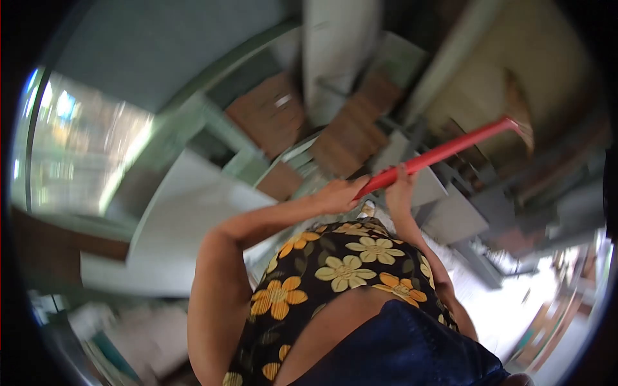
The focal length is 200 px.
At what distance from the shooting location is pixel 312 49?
737 mm

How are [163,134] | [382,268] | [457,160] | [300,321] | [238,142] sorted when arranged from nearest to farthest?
1. [300,321]
2. [382,268]
3. [163,134]
4. [457,160]
5. [238,142]

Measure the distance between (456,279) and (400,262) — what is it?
1380 mm

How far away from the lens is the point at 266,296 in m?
0.204

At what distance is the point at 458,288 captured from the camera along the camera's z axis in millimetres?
1143

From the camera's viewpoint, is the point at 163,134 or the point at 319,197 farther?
the point at 163,134

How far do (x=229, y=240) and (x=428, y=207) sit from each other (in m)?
1.052

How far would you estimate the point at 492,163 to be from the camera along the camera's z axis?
643 millimetres

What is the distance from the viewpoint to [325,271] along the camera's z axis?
241 millimetres

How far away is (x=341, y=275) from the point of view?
0.775ft

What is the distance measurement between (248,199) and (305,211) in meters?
0.529

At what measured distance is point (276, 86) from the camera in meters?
0.876

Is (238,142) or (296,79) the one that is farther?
(238,142)

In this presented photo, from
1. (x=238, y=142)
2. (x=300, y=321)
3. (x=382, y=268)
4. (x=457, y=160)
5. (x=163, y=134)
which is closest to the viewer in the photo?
(x=300, y=321)

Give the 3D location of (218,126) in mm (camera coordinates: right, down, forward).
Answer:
(-485, -340, 872)

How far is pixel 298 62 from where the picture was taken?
78.8 cm

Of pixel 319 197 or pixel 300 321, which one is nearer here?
pixel 300 321

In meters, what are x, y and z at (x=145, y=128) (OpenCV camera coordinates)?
(-0.757, -0.292, 0.605)

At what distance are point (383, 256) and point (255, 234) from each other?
228 mm

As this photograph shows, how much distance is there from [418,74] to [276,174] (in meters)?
0.922

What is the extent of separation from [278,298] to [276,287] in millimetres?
21

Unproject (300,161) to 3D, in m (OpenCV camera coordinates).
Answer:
(-0.092, -0.206, 1.234)

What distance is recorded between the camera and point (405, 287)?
0.219m
